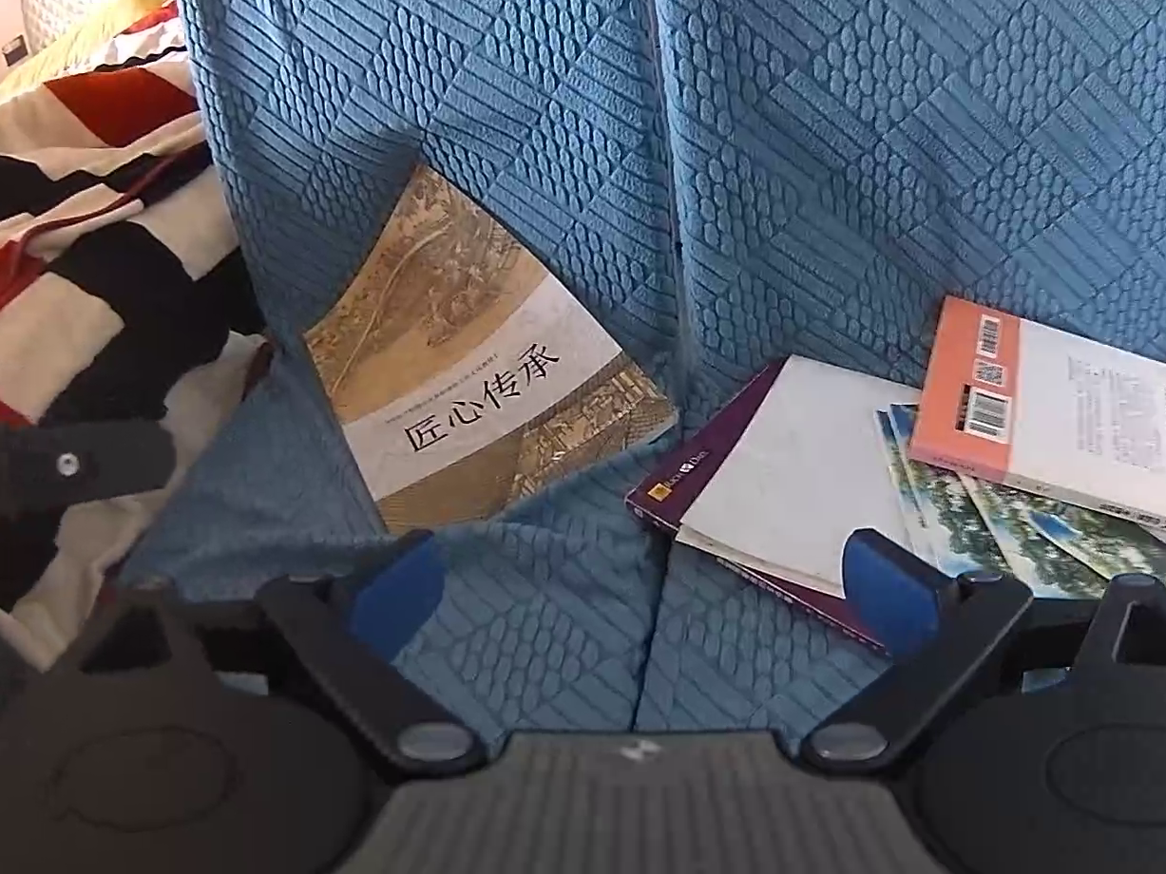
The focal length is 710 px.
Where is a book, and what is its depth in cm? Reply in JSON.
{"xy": [471, 385], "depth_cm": 44.9}
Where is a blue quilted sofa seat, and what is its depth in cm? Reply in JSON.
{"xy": [788, 63], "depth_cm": 33.6}
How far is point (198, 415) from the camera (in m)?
0.429
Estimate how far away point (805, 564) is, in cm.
32.5
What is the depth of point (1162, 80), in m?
0.290
